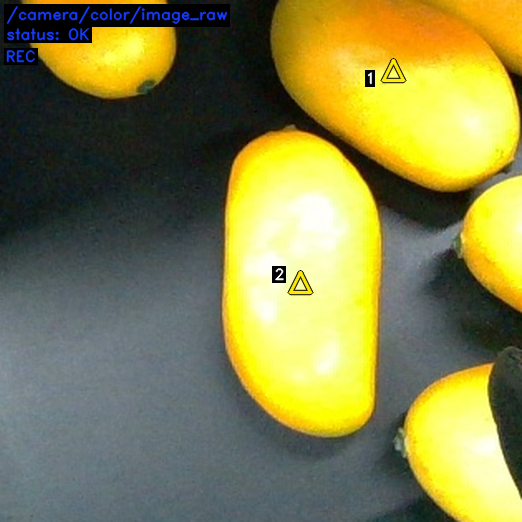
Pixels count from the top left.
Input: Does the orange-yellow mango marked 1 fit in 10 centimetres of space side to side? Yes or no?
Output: yes
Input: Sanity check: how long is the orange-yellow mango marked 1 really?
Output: 11.4 centimetres
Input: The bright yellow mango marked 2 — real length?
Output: 11.4 centimetres
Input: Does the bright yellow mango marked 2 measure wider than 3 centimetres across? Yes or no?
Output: yes
